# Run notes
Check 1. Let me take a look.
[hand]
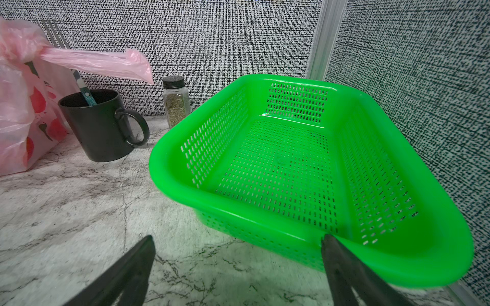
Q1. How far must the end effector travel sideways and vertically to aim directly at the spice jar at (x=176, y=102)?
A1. Left: 5.2 in, up: 0.3 in.

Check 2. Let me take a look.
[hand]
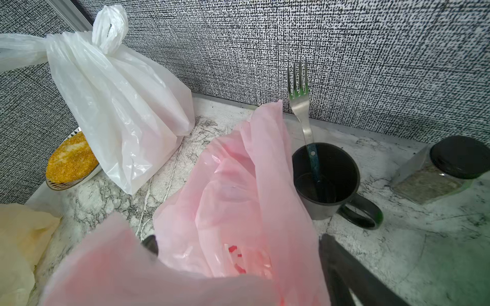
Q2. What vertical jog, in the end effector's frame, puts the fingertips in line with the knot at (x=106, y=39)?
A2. Up: 4.3 in.

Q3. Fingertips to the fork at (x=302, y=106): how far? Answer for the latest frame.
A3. 6.8 in.

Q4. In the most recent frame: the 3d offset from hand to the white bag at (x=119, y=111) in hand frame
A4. Left: 8.4 in, up: 0.3 in, forward: 9.3 in.

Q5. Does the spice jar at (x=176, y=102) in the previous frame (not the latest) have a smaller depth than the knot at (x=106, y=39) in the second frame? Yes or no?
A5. No.

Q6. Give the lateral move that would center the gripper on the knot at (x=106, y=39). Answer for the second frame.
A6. Left: 7.9 in.

